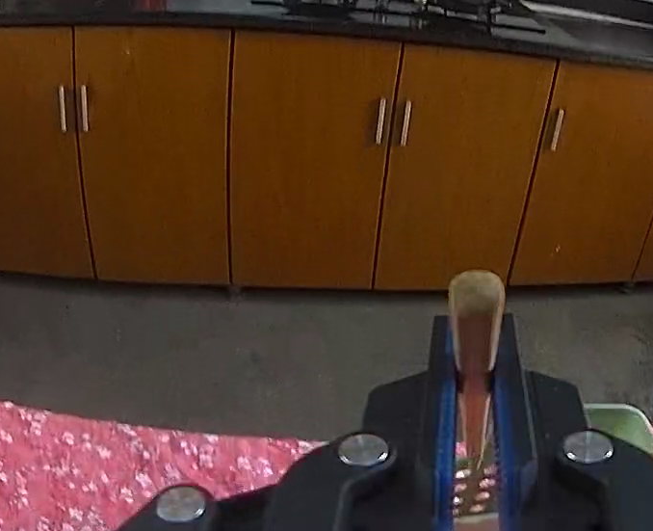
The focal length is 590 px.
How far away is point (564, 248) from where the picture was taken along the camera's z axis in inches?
62.37

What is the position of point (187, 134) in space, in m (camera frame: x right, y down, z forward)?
(-0.335, -0.294, 1.345)

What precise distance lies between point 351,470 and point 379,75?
4.239ft

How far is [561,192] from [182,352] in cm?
106.9

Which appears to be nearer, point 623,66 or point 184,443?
point 184,443

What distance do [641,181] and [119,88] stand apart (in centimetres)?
138.4

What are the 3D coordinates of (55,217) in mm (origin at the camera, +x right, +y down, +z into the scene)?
(-729, -103, 1456)

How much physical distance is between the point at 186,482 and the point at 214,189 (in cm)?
108.3

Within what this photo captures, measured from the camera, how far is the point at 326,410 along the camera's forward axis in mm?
1333

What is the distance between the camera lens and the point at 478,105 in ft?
4.36

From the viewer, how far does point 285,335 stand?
152.9cm

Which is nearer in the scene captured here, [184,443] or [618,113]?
[184,443]

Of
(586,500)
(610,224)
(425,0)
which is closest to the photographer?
(586,500)

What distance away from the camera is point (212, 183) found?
1421 mm

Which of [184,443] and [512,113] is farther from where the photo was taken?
[512,113]

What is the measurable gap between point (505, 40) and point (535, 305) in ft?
2.63

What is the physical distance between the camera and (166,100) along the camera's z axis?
129.7 cm

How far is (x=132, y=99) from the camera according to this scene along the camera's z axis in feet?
4.24

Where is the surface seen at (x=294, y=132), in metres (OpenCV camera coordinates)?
(-0.080, -0.304, 1.356)

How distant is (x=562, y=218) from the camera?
1523 millimetres

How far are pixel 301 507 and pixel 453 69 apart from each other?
52.24 inches

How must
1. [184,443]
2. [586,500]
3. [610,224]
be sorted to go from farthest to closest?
[610,224] → [184,443] → [586,500]

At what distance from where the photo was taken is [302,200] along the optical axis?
1.46 m
